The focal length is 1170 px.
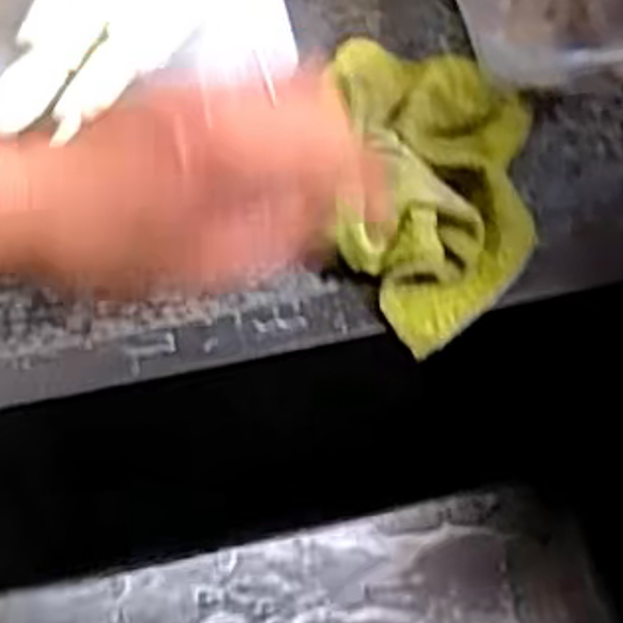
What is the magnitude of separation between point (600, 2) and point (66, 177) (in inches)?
12.17

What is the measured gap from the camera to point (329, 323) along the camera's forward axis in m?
0.488

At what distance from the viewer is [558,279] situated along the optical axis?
508 millimetres

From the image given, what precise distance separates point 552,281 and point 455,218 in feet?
0.170

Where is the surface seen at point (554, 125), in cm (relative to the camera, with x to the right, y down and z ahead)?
(11.3, -8.7, 54.0)

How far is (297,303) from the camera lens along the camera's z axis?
0.493 metres

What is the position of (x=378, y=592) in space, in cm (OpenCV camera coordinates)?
(3.5, 14.7, 64.8)

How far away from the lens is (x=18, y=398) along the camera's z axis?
0.470 metres

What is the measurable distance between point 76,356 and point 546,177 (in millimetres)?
225

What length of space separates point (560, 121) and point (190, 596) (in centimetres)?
31.3

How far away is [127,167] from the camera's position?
0.359 metres

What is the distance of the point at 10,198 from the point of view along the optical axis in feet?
1.161

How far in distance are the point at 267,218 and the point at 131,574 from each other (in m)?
0.321

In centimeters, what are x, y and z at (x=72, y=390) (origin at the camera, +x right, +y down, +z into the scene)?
(-9.5, 3.1, 47.0)

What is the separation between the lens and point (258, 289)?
0.495 m

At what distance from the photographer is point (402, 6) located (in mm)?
571

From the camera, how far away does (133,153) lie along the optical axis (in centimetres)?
35.9

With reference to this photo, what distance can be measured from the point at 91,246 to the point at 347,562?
332 mm
